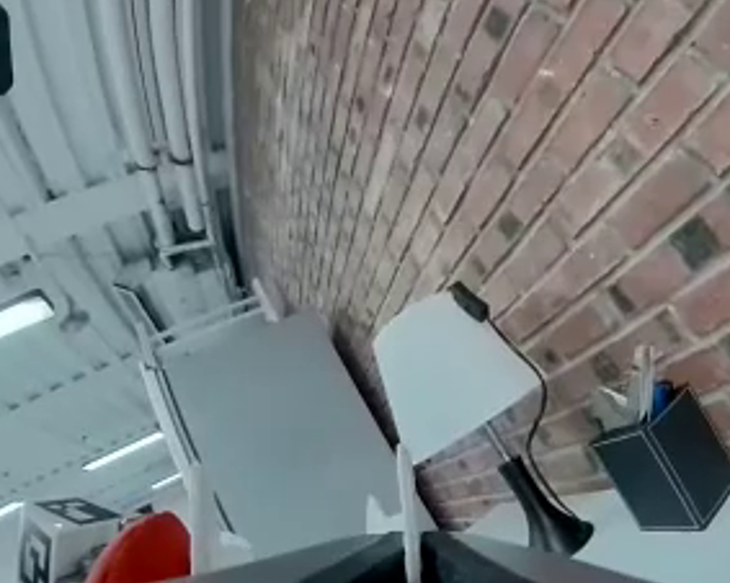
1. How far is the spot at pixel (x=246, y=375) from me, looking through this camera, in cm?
~111 cm.
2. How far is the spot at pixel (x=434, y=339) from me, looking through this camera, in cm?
~45 cm.
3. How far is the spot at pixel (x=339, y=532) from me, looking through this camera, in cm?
~92 cm.
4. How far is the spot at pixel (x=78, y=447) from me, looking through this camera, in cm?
~385 cm.
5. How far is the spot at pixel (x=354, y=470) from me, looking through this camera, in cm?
~102 cm.
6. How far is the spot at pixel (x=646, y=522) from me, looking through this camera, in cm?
~29 cm.
